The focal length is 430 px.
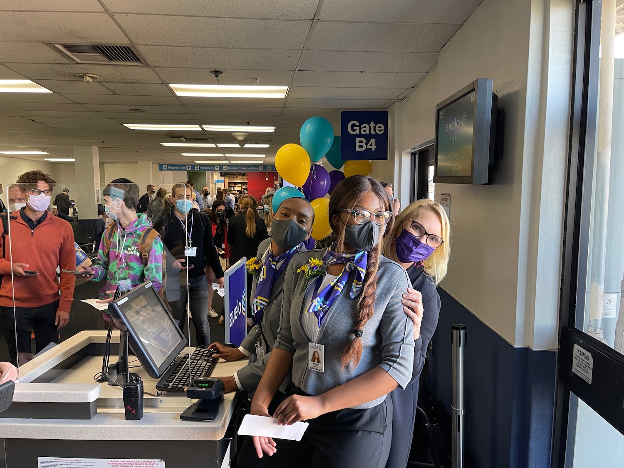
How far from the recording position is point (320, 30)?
8.95ft

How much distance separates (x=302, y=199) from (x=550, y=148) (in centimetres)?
110

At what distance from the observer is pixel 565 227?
6.01ft

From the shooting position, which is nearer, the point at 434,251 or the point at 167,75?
the point at 434,251

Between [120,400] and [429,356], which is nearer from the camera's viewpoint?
[120,400]

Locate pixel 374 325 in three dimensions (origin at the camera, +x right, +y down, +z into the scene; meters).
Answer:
(0.18, 0.27, 1.26)

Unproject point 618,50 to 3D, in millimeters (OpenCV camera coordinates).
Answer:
(1189, -710, 1686)

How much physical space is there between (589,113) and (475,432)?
173 cm

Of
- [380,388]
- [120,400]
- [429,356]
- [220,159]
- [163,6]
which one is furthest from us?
[220,159]

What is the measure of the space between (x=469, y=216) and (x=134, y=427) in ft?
6.70

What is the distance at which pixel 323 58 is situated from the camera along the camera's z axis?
3.29 metres

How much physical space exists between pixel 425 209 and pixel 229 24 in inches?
66.8

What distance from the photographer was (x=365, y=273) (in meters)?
1.26

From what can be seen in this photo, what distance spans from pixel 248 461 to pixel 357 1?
7.28 feet

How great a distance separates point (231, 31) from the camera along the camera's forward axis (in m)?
2.78

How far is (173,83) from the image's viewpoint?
165 inches

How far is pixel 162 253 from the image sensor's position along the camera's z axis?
1.61m

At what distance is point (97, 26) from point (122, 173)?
690 inches

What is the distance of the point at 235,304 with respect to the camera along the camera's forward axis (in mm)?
2043

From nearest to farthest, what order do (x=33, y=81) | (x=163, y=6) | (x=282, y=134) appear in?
(x=163, y=6) → (x=33, y=81) → (x=282, y=134)

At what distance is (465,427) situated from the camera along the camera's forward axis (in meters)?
2.55

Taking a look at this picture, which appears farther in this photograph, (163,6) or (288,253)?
(163,6)

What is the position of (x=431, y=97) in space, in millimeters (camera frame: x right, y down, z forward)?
(1010, -1153, 3686)
